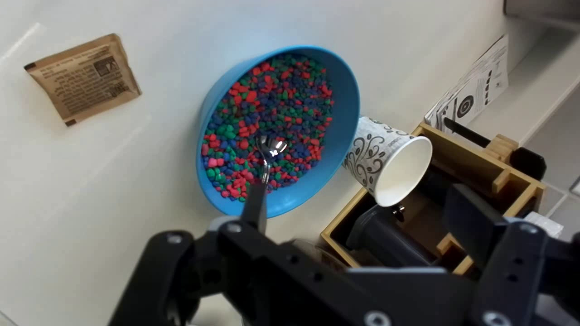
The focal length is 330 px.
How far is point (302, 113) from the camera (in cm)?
33.3
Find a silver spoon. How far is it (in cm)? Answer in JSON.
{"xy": [272, 145], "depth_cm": 33.4}
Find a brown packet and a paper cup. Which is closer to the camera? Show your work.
Brown packet: at (88, 79), depth ≈ 24.1 cm
Paper cup: at (369, 151), depth ≈ 35.9 cm
Comparison: 24.1 < 35.9
Answer: brown packet
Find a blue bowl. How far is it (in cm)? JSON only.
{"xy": [337, 86], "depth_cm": 33.1}
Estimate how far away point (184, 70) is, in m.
0.28
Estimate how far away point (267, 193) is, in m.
0.36
